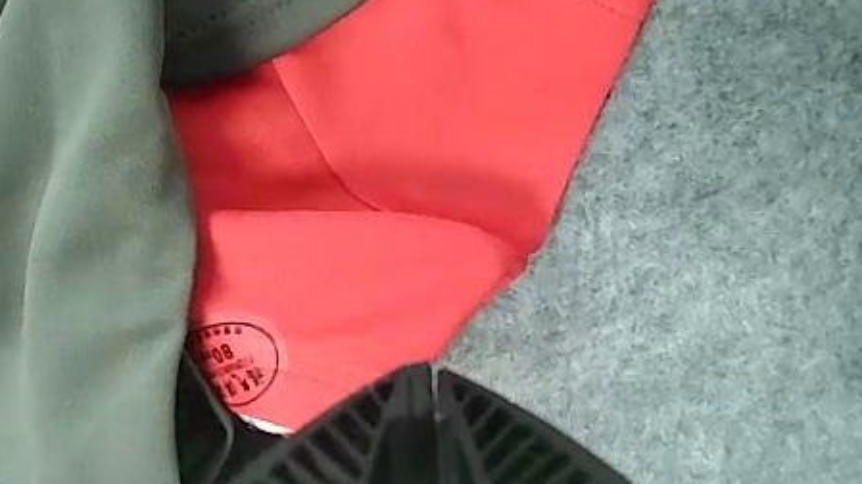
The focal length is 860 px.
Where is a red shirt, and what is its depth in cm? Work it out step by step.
Position in the image: (432, 145)
Opposite edges: (195, 292), (638, 30)
Apparent span = √((638 - 195)² + (292 - 30)²) = 515 px
Actual span ≈ 13.5 cm
Depth = focal length · actual span / apparent span = 860 · 13.5 / 515 = 22.5 cm
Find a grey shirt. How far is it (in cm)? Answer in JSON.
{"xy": [48, 66], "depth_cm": 20.1}
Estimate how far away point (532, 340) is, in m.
0.255
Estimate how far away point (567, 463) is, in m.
0.102
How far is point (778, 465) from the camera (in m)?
0.248
